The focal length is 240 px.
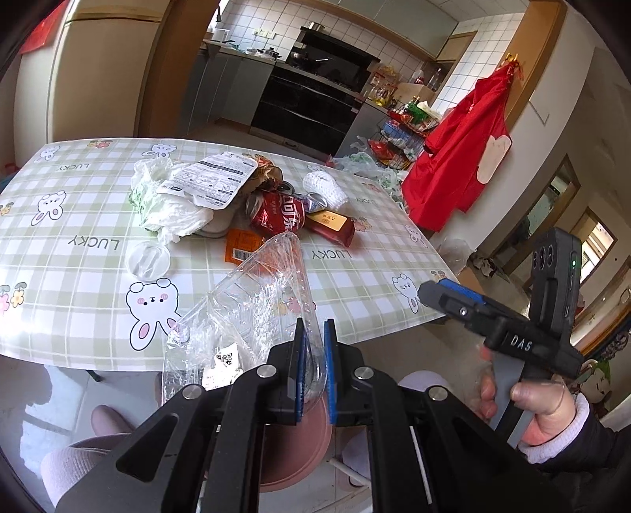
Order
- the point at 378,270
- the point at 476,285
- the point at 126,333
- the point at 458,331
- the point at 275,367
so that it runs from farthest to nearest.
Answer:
the point at 458,331
the point at 476,285
the point at 378,270
the point at 126,333
the point at 275,367

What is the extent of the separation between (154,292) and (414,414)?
302mm

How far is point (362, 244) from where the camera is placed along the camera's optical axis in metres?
0.54

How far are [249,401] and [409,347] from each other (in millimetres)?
1194

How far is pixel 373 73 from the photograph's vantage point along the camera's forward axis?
201.3cm

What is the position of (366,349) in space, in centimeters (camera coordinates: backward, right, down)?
(-96.9, 22.7, 37.1)

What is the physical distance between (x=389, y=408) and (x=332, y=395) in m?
0.02

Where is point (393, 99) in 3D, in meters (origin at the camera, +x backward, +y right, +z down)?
(-2.038, 0.840, -1.708)

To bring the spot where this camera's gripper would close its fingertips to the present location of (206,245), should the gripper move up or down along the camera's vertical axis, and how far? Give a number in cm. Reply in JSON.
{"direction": "up", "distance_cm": 6.0}

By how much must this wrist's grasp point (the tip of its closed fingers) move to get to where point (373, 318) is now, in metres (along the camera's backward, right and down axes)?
(-0.259, 0.101, 0.059)

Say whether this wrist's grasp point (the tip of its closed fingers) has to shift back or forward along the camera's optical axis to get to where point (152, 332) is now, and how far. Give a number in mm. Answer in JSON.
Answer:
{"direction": "forward", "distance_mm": 92}

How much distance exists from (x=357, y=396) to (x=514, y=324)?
0.12 metres

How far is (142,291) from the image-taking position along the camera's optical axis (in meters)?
0.25

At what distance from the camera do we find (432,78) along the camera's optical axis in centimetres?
156.0

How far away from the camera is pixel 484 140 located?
811 mm

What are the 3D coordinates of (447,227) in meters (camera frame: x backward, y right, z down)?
(-1.160, 0.719, -0.187)

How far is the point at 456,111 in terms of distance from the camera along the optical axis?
0.85 meters

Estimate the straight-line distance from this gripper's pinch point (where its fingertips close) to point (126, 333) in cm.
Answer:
22.7

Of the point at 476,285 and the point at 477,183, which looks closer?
the point at 477,183

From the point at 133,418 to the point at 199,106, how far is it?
6.231ft

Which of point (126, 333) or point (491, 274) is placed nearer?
point (126, 333)

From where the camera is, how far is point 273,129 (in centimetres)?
213.2

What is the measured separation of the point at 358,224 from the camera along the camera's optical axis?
593 mm

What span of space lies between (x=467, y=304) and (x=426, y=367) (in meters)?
1.12

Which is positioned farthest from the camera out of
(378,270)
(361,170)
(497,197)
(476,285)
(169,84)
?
(361,170)

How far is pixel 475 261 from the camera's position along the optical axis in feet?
7.93

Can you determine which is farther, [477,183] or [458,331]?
[458,331]
